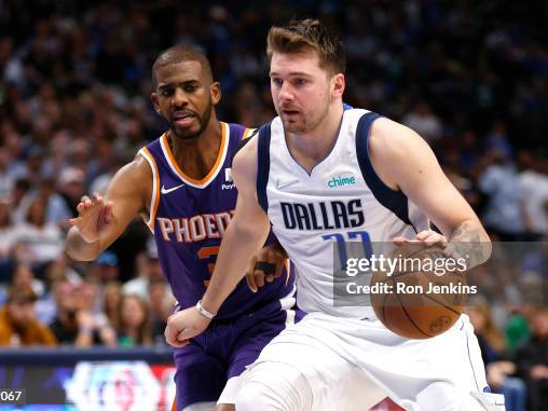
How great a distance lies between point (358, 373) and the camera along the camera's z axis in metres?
4.65

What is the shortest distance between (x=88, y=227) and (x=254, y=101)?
935cm

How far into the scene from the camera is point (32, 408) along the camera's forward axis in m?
7.25

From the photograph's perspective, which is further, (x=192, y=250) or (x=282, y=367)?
(x=192, y=250)

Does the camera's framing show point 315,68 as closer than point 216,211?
Yes

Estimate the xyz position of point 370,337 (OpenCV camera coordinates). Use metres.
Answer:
(0.41, 0.56, 4.63)

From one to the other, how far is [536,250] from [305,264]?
5.55 meters

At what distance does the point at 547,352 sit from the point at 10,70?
25.1 ft

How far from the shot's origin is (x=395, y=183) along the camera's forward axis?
4.61 metres

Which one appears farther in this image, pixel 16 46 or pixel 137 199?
pixel 16 46

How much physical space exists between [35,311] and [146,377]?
6.12ft

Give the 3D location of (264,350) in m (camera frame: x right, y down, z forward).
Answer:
(-0.04, 0.63, 4.79)

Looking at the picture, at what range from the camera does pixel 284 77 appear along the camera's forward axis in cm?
464

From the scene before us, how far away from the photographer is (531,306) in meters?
10.4

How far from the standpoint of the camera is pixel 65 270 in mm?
10711

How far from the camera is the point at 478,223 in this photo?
437 cm

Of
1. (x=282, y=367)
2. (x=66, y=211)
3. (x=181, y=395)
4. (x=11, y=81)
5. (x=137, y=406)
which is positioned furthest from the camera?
(x=11, y=81)

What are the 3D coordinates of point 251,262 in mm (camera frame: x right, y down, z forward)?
(-102, 265, 5090)

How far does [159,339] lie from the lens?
32.5 ft

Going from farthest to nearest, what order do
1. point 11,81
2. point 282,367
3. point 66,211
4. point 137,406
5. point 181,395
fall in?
point 11,81 → point 66,211 → point 137,406 → point 181,395 → point 282,367

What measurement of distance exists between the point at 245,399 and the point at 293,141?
1159 mm

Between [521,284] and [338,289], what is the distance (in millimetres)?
5350

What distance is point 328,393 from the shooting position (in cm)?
462
